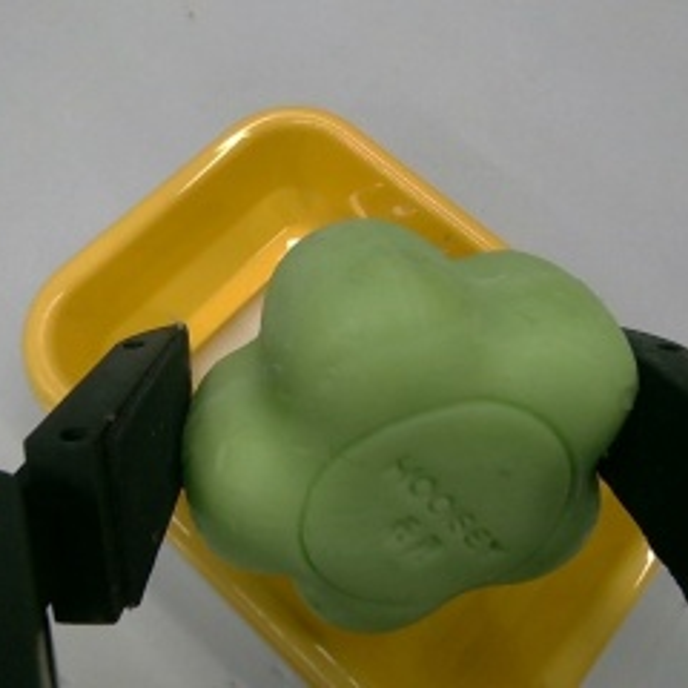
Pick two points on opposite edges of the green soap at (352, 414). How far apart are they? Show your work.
Actual size: about 5.5 cm
Opposite edges: (212, 370), (598, 492)
Size in pixels = sqrt((598 - 212)^2 + (492 - 370)^2) = 405 px
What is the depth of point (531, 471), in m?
0.08
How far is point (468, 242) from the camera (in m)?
0.14
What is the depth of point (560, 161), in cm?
19.0
